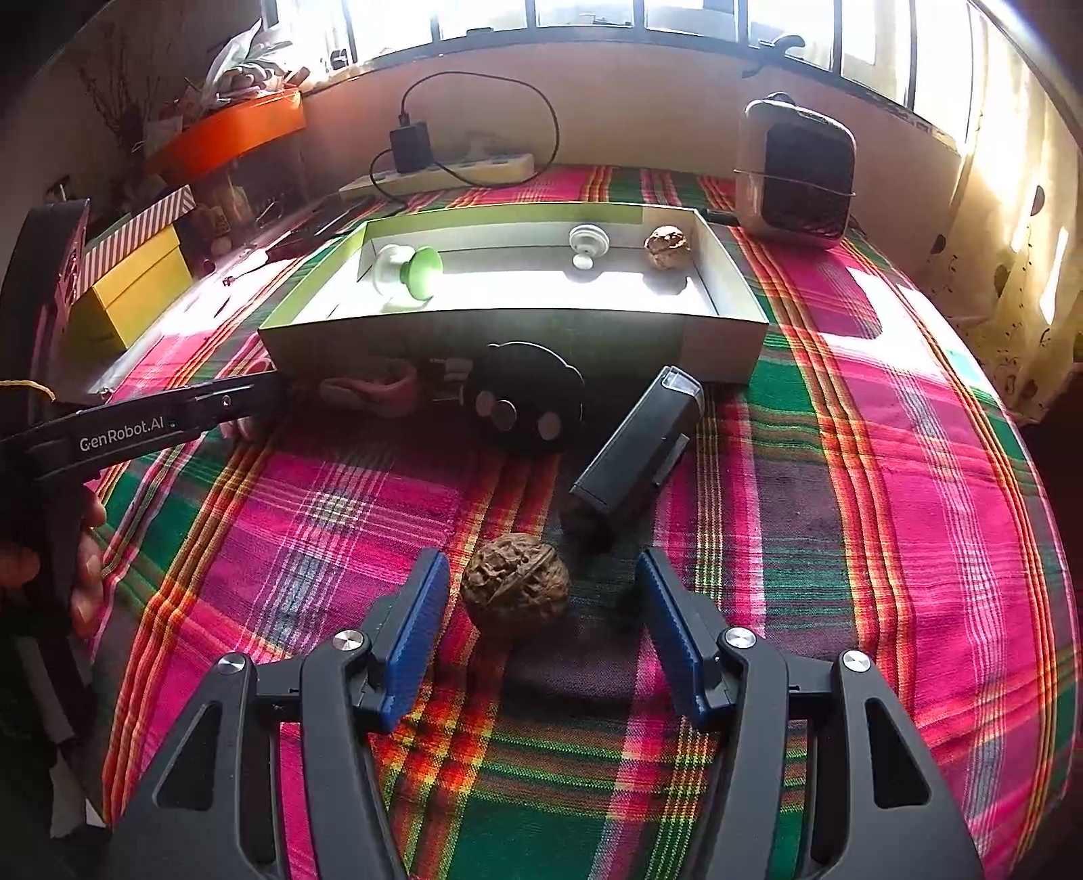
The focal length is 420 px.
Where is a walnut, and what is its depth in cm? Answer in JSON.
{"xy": [513, 591], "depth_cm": 10.1}
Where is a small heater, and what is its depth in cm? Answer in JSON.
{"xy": [795, 157], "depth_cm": 22.2}
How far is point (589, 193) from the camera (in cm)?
37.0
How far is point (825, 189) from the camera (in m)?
0.233
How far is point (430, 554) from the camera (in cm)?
11.0
